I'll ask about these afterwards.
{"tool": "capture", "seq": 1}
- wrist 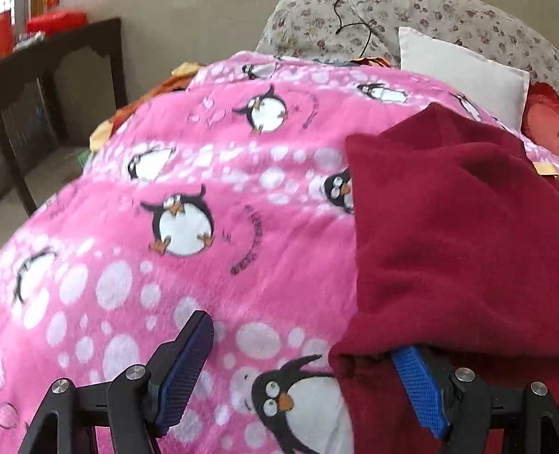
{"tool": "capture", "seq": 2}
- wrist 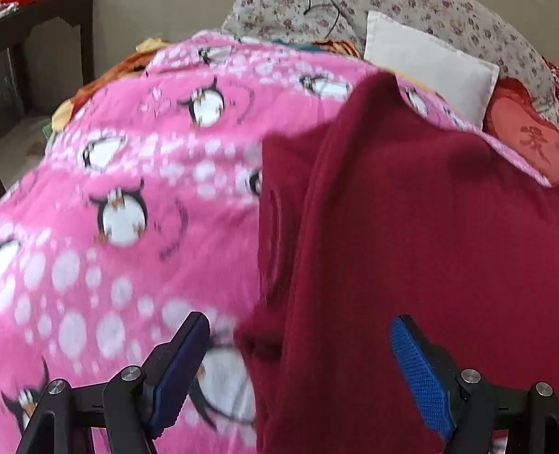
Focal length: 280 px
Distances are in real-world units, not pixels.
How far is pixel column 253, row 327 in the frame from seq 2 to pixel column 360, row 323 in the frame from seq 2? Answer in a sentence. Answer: My estimate is 2.0 in.
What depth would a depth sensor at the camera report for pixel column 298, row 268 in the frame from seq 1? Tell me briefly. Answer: Estimated at 5.5 in.
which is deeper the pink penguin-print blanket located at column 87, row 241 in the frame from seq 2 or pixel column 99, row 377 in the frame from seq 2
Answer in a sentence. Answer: I'd go with the pink penguin-print blanket located at column 87, row 241 in the frame from seq 2.
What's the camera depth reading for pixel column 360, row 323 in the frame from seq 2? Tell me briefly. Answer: 5.0 in from the camera.
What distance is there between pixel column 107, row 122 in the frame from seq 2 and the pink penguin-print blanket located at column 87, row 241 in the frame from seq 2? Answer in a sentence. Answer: It comes to 6.8 in.
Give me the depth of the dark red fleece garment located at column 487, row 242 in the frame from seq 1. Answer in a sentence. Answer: The dark red fleece garment located at column 487, row 242 in the frame from seq 1 sits about 3.8 in away.
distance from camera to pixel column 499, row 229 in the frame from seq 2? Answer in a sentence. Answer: It's about 6.9 in away.
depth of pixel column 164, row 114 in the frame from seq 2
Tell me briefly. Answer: About 9.2 in from the camera.
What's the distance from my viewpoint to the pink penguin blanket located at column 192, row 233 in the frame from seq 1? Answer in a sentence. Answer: I'd estimate 5.6 in.
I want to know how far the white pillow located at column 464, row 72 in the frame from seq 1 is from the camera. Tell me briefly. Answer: Roughly 20.7 in from the viewpoint.
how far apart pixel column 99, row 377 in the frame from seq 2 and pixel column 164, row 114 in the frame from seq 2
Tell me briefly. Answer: 8.7 in or so.
